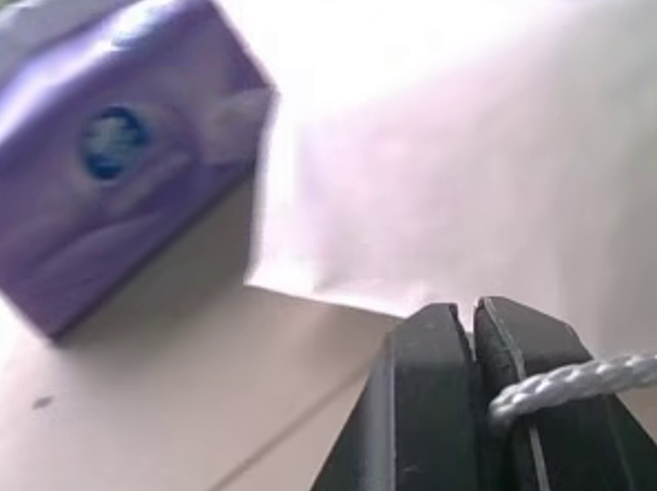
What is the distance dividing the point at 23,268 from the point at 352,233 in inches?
5.11

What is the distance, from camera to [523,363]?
0.241 feet

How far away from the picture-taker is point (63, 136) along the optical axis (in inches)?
10.56

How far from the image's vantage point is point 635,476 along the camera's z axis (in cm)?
6.4

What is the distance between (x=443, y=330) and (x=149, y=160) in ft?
0.681

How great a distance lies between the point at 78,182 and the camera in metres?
0.273

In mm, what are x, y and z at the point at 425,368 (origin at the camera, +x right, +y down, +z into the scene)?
(9, 11, 76)

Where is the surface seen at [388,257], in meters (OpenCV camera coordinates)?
(0.013, 0.003, 0.182)

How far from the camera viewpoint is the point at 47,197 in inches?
10.73

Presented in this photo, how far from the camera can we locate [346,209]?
0.667 feet

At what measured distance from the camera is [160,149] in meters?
0.277

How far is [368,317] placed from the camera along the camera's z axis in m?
0.176

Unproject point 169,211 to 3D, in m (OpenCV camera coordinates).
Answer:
(-0.050, -0.011, 0.283)

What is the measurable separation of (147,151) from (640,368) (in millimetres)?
228

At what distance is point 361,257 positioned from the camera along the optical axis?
18.9 cm
